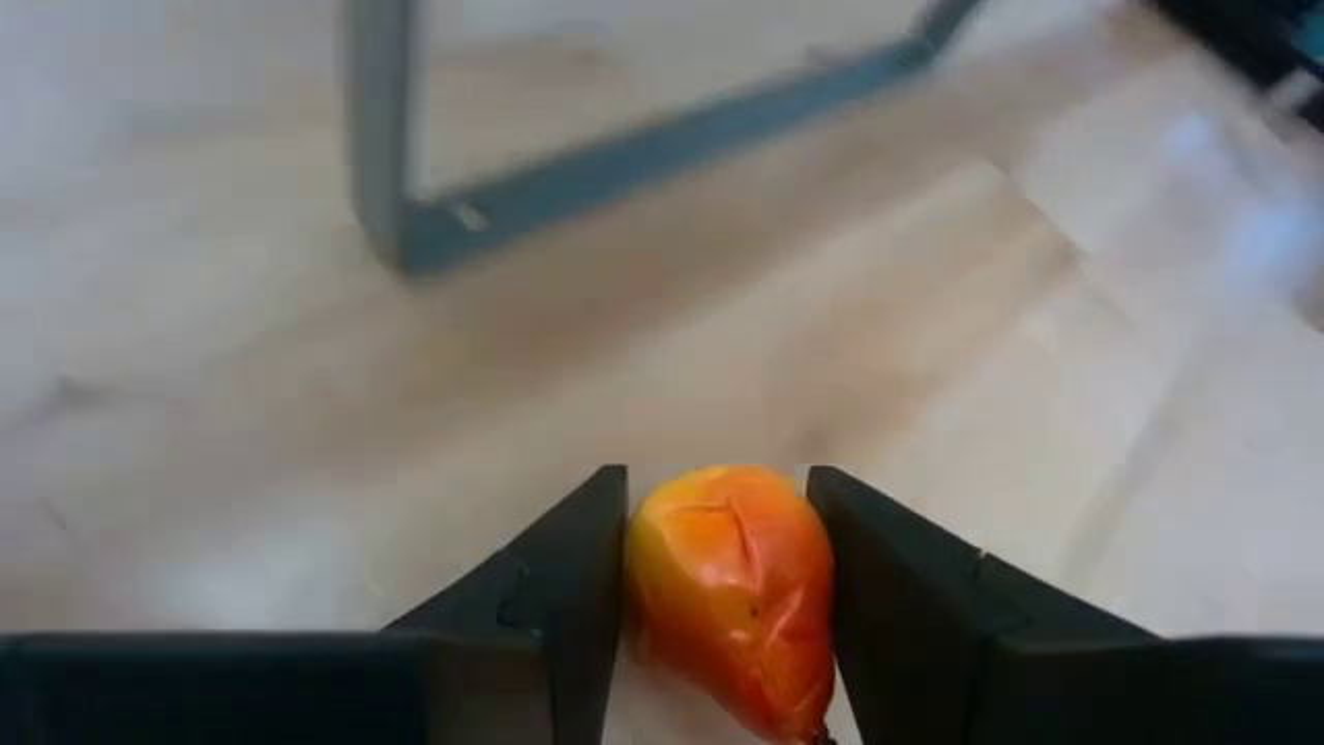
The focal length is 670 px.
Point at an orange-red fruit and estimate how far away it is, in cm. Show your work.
Pixel: (729, 549)
Endpoints: (632, 604), (830, 604)
Size in pixels = 830 - 632 = 198 px
Actual size ≈ 2.6 cm
Depth = focal length * actual size / size in pixels = 670 * 2.6 / 198 = 8.8 cm
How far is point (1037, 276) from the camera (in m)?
0.192
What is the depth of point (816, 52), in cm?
20.9
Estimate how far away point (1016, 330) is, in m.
0.175
